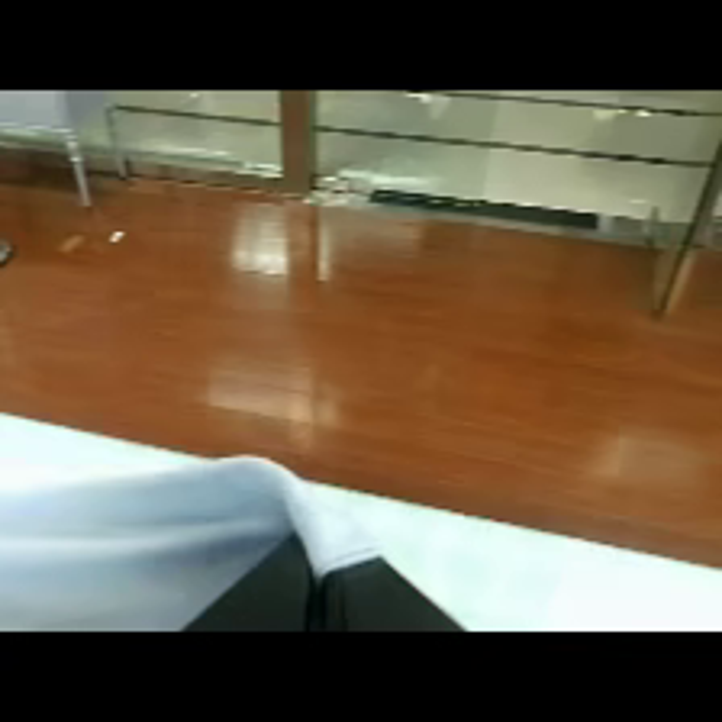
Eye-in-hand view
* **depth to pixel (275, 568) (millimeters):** 160
